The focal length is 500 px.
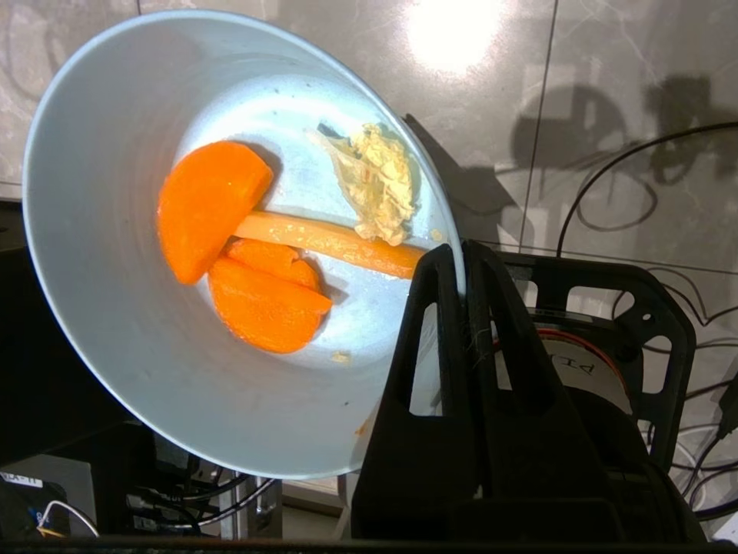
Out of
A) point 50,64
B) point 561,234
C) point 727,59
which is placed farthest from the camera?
point 50,64

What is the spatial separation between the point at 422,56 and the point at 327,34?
0.139 m

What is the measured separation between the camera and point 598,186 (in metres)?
0.675

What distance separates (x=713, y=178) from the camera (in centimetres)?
62.8

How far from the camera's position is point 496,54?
650mm

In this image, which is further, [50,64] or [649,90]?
[50,64]

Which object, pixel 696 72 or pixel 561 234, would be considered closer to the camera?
pixel 696 72

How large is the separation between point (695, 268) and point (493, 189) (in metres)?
0.321

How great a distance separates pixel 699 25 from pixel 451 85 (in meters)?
0.315

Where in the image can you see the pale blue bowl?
(124, 308)

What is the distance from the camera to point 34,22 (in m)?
0.839

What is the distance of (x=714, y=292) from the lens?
69.3 cm

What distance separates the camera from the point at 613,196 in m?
0.673

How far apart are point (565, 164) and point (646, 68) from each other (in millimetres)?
153

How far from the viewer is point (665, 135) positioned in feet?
2.052

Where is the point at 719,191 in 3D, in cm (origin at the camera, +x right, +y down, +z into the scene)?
(47.9, -11.8, 63.2)

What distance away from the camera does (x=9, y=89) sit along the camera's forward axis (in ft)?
3.008

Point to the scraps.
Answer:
[247,247]

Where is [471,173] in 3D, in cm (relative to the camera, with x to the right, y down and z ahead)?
(15.2, -15.2, 72.1)
